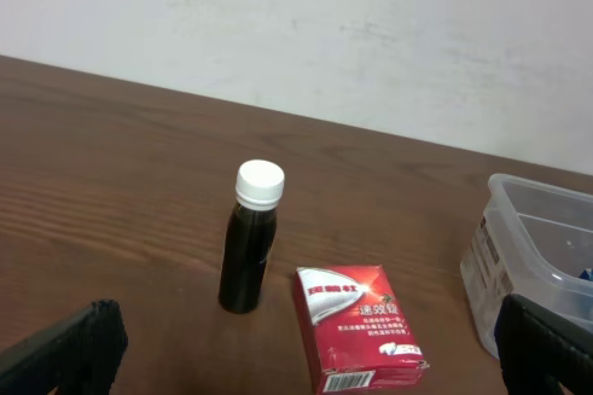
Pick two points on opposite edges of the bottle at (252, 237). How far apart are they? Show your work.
Real size: about 2.9 cm
Edges: (227, 232), (271, 241)
Apparent size = sqrt((271 - 227)^2 + (241 - 232)^2) = 45 px
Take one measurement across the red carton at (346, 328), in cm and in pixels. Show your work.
Real size: about 7.1 cm
Edges: (303, 338), (403, 316)
Apparent size = sqrt((403 - 303)^2 + (338 - 316)^2) = 102 px
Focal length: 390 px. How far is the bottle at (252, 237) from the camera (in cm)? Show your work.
Depth = focal length * real size / apparent size = 390 * 2.9 / 45 = 25.1 cm
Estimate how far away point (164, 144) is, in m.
0.460
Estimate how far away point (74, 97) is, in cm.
50.7
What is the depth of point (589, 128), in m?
0.588
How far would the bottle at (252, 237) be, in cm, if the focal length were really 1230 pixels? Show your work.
Depth = focal length * real size / apparent size = 1230 * 2.9 / 45 = 79.3 cm
